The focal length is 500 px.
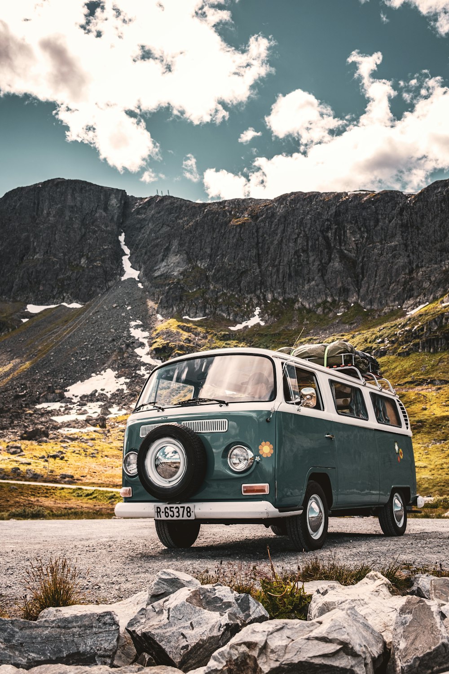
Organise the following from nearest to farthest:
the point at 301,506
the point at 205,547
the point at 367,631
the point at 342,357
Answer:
1. the point at 367,631
2. the point at 301,506
3. the point at 205,547
4. the point at 342,357

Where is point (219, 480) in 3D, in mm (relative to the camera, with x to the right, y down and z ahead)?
(-77, 2145, 7520)

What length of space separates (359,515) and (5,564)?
7.16 meters

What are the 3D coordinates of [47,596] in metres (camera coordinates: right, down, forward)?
(-1.57, 2.30, 4.47)

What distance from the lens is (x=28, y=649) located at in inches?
140

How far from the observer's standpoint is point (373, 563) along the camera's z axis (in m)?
6.95

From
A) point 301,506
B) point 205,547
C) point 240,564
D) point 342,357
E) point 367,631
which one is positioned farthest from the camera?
point 342,357

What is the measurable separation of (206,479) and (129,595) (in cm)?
249

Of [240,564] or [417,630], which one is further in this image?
[240,564]

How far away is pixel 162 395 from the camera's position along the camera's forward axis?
906 centimetres

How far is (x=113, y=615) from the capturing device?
148 inches

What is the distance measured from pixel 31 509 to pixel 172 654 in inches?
1309

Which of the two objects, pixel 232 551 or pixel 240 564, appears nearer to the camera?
pixel 240 564

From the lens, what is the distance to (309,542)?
815 centimetres

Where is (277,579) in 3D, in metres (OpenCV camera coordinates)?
(0.49, 2.26, 4.69)

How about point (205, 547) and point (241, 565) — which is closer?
point (241, 565)

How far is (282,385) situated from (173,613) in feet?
15.5

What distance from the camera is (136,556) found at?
819cm

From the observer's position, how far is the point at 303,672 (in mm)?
3016

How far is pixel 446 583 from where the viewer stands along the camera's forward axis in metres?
4.73

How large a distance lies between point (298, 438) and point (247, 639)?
16.1ft

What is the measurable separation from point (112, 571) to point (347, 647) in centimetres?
438

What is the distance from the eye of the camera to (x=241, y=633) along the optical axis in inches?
133
